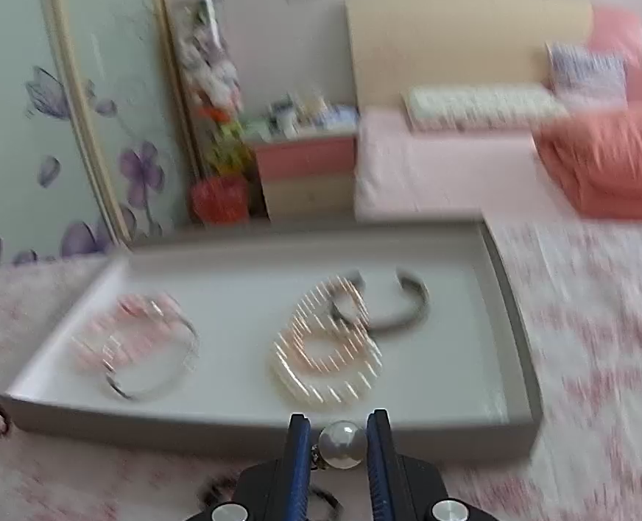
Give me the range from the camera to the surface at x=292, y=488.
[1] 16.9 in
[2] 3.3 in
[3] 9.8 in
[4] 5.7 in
2
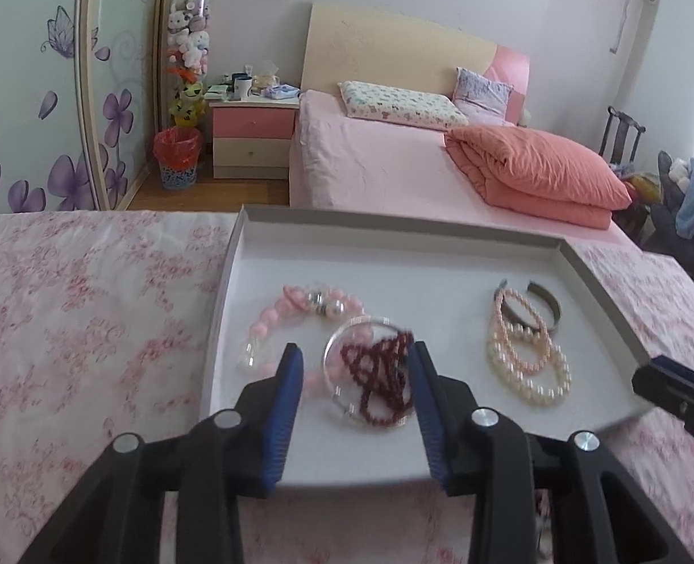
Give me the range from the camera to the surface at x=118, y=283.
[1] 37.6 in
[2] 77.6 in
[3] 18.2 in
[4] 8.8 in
4
